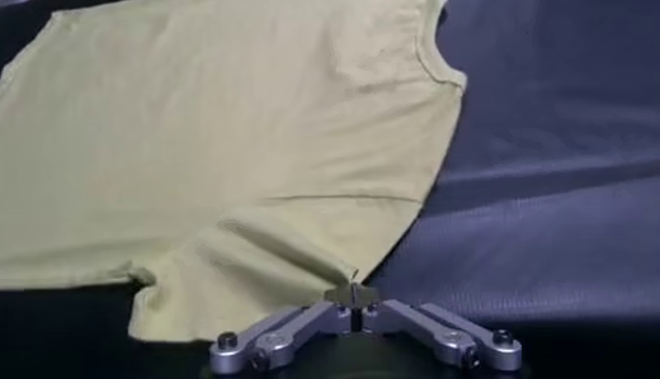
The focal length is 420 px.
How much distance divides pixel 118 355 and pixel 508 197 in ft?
0.970

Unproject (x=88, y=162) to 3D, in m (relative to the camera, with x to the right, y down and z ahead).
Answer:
(-0.247, -0.027, 0.426)

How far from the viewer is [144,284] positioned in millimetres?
319

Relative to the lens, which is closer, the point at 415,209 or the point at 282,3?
the point at 415,209

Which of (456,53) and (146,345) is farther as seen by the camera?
(456,53)

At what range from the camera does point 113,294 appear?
1.063 feet

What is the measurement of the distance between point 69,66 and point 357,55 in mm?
407

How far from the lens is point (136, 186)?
386 millimetres

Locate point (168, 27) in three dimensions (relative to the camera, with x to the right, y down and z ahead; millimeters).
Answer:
(-215, -216, 556)

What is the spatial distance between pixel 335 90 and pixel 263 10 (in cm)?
19.2

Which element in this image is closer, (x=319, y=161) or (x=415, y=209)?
(x=415, y=209)

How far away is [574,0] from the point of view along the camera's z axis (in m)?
0.396

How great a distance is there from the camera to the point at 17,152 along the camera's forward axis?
1.539ft

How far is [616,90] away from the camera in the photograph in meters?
0.322

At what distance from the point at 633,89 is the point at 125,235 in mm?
426

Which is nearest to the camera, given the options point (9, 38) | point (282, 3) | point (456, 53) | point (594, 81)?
point (594, 81)

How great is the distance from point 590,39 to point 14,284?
0.539 metres

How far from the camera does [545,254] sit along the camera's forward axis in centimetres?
26.2

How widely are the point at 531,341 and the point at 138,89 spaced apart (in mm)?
463

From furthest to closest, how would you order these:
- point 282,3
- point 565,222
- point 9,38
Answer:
1. point 9,38
2. point 282,3
3. point 565,222

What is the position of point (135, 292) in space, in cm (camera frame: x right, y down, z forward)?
(-14.9, 7.9, 31.8)

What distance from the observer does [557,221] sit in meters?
0.272

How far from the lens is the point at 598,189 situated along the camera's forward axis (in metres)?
0.279
